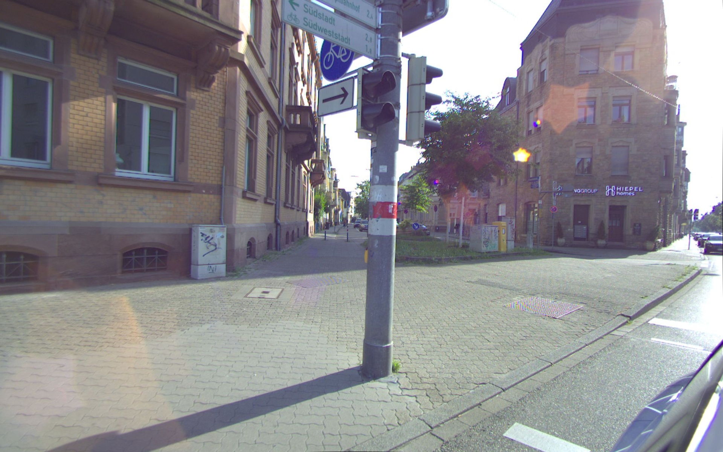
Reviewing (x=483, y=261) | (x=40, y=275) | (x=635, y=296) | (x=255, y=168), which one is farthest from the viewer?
(x=483, y=261)

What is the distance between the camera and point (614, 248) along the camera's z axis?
84.3 ft

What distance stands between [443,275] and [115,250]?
686cm

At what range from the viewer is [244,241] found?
9.30 metres

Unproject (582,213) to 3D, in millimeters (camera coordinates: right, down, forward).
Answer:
(16690, -584, 27629)

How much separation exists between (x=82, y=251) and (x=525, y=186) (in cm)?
3145

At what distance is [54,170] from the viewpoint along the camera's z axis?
6021mm

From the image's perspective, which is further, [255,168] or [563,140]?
[563,140]

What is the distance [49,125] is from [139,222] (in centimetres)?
202

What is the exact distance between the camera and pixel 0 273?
18.9 feet

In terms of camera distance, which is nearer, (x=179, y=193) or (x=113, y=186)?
(x=113, y=186)

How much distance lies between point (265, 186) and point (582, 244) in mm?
24401

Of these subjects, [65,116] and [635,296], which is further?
[635,296]

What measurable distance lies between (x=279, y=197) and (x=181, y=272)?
6866 mm

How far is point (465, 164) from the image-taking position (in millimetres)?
17893

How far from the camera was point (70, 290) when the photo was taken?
235 inches

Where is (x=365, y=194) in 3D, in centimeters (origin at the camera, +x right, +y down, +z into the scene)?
(186, -532, 7604)

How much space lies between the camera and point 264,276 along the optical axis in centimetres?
789

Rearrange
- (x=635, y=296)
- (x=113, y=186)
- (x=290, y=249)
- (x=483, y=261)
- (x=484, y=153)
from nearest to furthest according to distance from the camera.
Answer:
(x=113, y=186) < (x=635, y=296) < (x=483, y=261) < (x=290, y=249) < (x=484, y=153)

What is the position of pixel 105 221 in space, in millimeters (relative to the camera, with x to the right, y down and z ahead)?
(-4446, 1, 6624)

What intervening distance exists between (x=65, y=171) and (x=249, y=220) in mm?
4394

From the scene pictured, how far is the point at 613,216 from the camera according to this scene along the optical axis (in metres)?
31.7

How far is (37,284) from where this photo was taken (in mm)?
5897
